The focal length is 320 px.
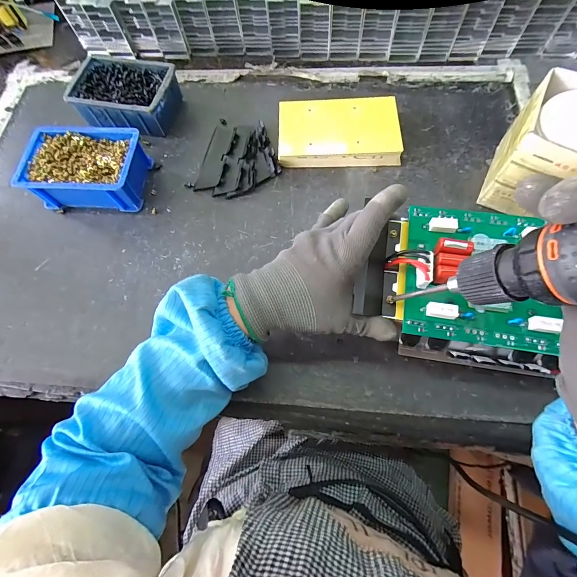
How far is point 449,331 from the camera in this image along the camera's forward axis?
10.24 inches

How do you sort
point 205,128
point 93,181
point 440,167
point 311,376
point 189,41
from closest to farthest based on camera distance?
point 311,376, point 93,181, point 440,167, point 205,128, point 189,41

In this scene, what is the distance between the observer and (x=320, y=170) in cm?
45.4

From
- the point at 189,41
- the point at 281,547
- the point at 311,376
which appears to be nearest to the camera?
the point at 281,547

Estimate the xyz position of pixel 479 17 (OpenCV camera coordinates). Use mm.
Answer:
(285, -403, 475)

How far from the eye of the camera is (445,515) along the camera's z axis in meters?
0.458

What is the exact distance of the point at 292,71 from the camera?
52.8 cm

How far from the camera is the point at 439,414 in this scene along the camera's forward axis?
0.323m

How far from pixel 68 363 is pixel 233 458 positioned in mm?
244

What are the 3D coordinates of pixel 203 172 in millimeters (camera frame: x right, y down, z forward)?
(-121, -166, 454)

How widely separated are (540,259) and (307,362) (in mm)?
249

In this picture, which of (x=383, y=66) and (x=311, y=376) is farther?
(x=383, y=66)

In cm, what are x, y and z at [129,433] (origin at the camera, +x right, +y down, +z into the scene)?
(-12.3, 11.2, 24.6)

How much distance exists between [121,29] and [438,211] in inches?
23.29

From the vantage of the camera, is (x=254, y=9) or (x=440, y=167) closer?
(x=440, y=167)

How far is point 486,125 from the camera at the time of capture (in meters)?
0.467

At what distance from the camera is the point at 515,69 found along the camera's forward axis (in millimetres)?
505

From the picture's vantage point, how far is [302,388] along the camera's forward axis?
34.2 centimetres

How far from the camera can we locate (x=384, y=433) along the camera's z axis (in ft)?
1.084

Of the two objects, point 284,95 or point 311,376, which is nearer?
point 311,376

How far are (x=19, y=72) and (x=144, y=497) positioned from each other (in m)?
0.755

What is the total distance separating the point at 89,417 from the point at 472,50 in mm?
711

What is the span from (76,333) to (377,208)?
1.181 ft
